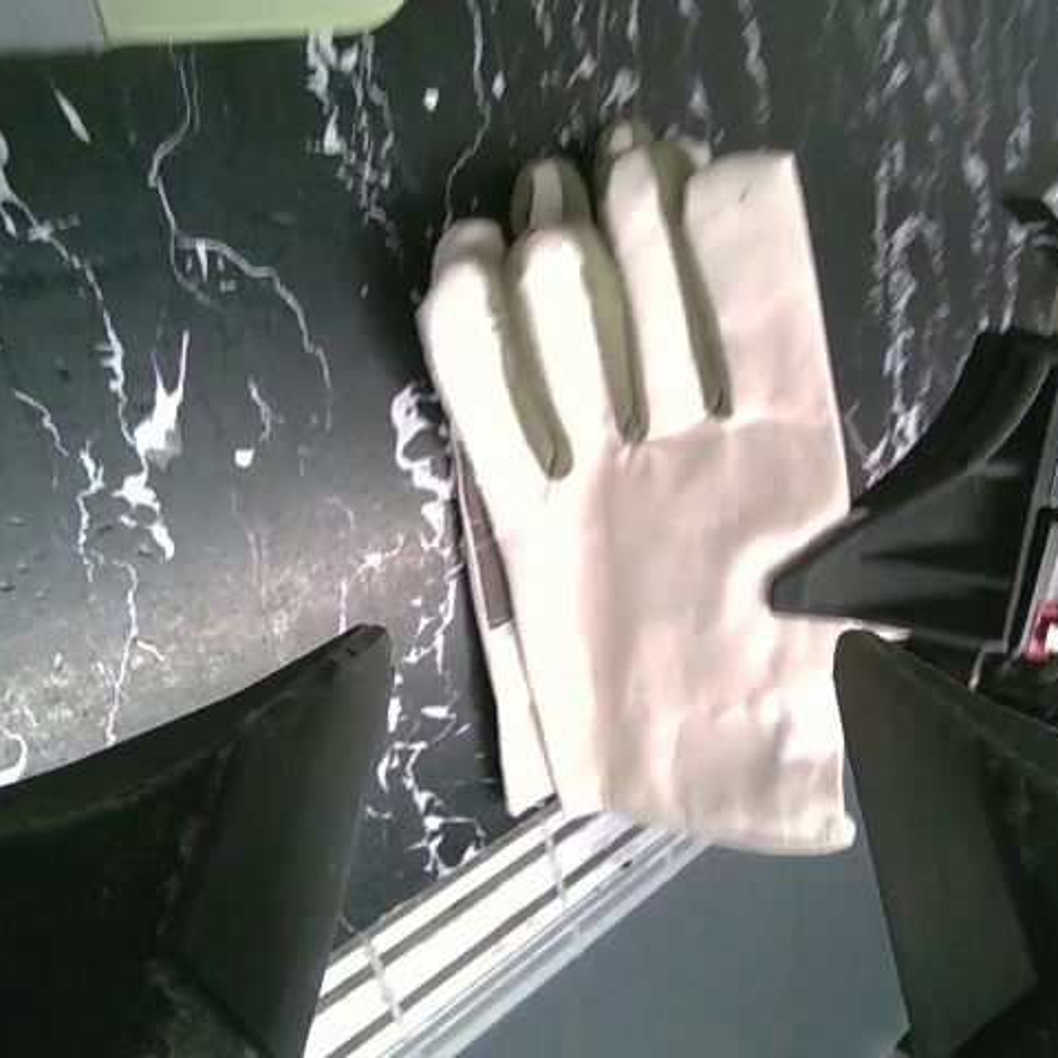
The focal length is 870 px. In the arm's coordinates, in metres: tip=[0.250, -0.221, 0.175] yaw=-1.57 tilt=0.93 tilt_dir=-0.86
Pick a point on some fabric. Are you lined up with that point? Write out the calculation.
Fabric: at (629, 373)
Going straight down, the gripper lands at: (235, 479)
Offset right in the picture: about 0.119 m
Offset up in the picture: about 0.025 m
Picture right, in the arm's axes = (cos(yaw), sin(yaw)) = (cos(-1.57), sin(-1.57)) = (0.001, -1.000)
Picture up, in the arm's axes = (-sin(yaw), cos(yaw)) = (1.000, 0.001)
Move = offset right * picture right + offset up * picture up = 0.119 * (0.001, -1.000) + 0.025 * (1.000, 0.001) = (0.025, -0.119) m
Goal = tip + move = (0.250, -0.221) + (0.025, -0.119) = (0.275, -0.340) m
Length of the move = sqrt(0.025^2 + (-0.119)^2) = 0.122 m
Lined up (within 0.02 m)? 0.122 >= 0.02, so no
